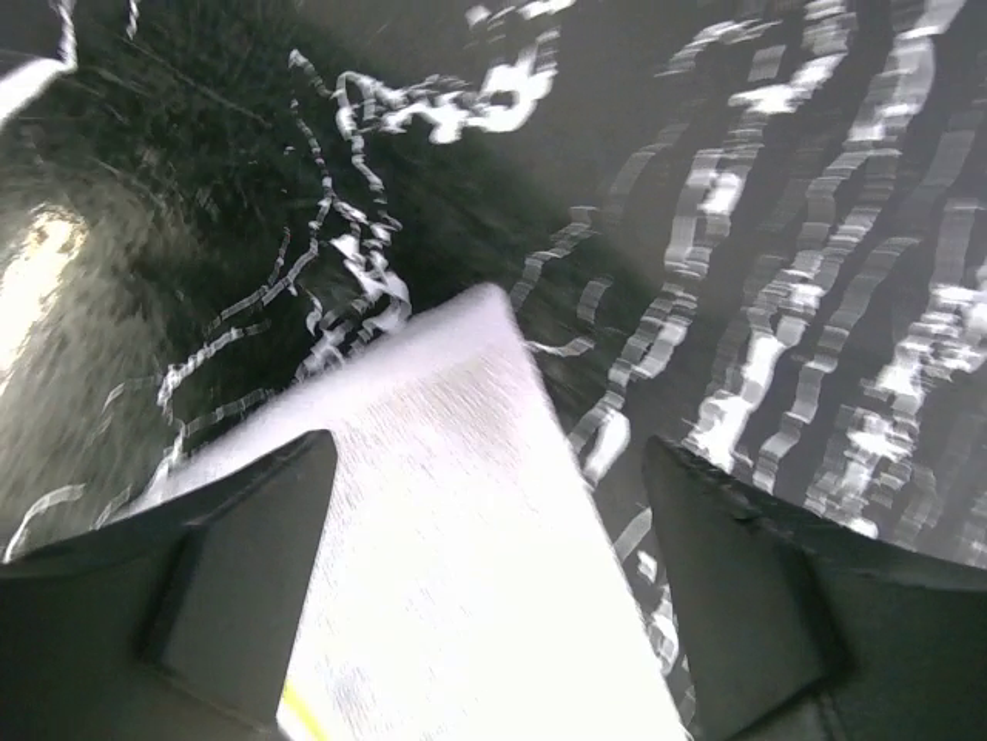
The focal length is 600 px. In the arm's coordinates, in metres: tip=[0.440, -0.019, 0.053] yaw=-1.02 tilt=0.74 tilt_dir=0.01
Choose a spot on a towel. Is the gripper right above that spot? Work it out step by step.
Towel: at (471, 613)
Spot straight below the gripper: (427, 404)
Offset right in the image ≈ 0.017 m
Offset up in the image ≈ -0.083 m
Image right, in the arm's axes = (cos(yaw), sin(yaw)) = (cos(-1.02), sin(-1.02)) = (0.523, -0.852)
Image up, in the arm's axes = (-sin(yaw), cos(yaw)) = (0.852, 0.523)
Move = offset right × image right + offset up × image up = 0.017 × (0.523, -0.852) + (-0.083) × (0.852, 0.523) = (-0.062, -0.058) m
Target = tip + move = (0.440, -0.019) + (-0.062, -0.058) = (0.378, -0.077) m
Length of the move = √((-0.062)² + (-0.058)²) = 0.085 m
Lined up (within 0.02 m)? 0.085 ≥ 0.02, so no
